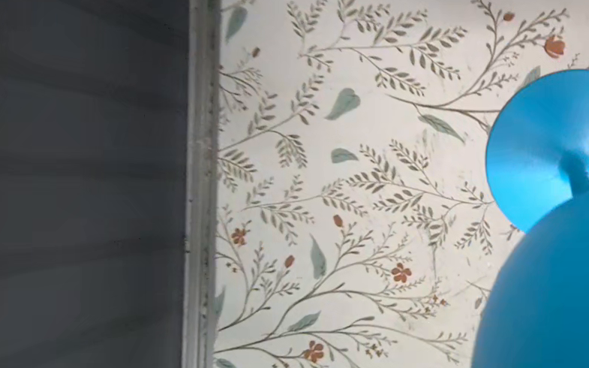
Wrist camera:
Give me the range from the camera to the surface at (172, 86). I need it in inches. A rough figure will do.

20 in.

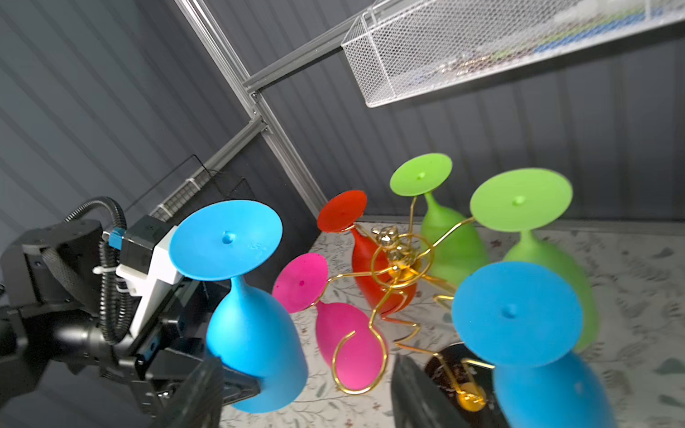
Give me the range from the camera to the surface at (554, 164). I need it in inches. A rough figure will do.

23 in.

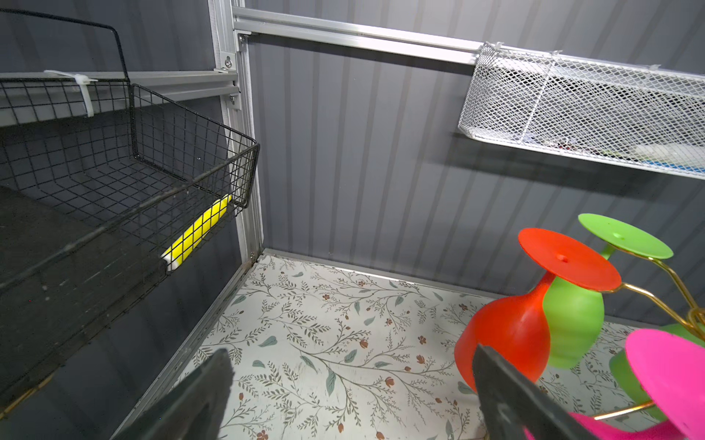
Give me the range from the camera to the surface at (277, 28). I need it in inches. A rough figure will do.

17 in.

